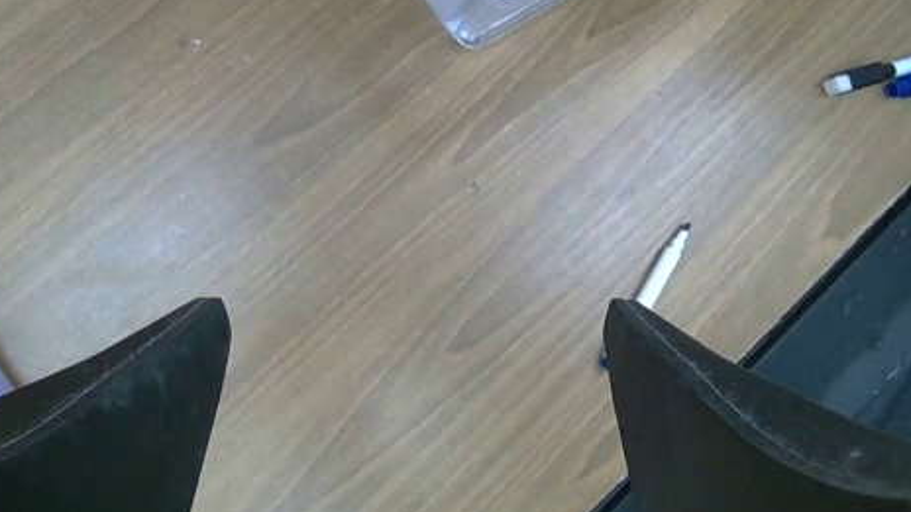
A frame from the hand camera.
Q1. Moving 60 cm along the pointing direction, do the gripper's fingertips overshoot the white pen at (876, 73)?
(A) No (B) Yes
A1. B

Q2. How should the gripper move laterally to line up with the white pen at (876, 73): to the right or to the left?
(A) left (B) right
A2. B

